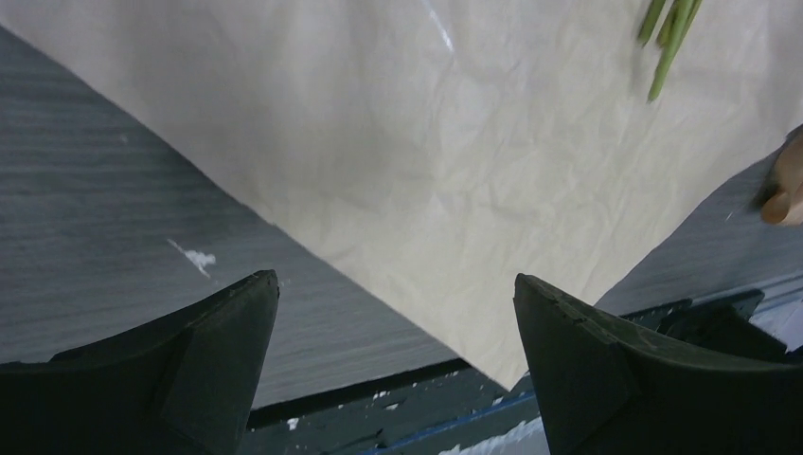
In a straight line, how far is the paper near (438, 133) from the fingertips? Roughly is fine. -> Roughly 0.07 meters.
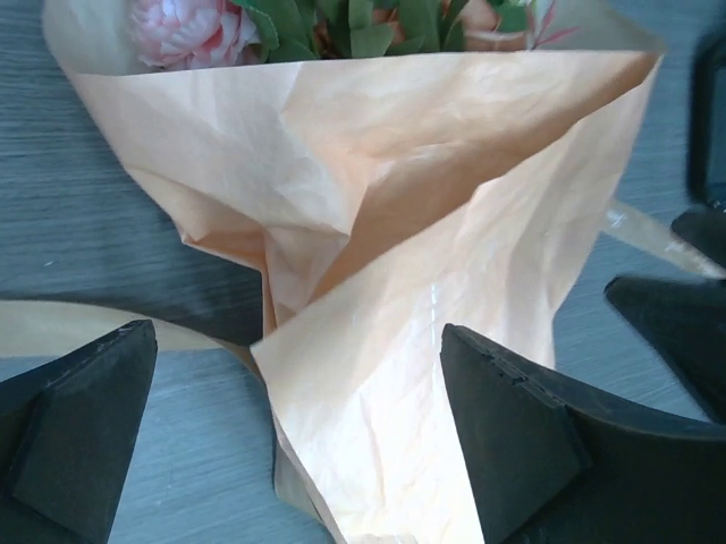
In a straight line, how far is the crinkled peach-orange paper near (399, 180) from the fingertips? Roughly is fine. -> Roughly 0.08 meters.
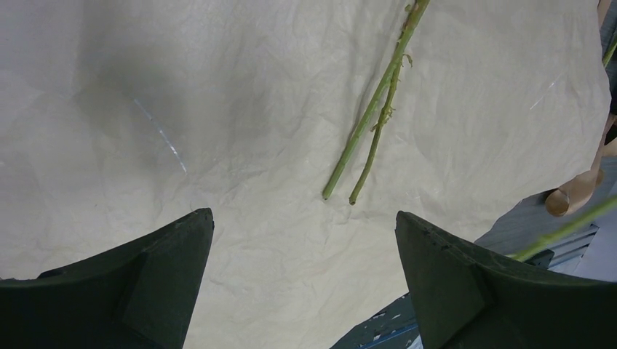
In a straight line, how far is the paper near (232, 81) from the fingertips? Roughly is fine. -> Roughly 0.08 meters.
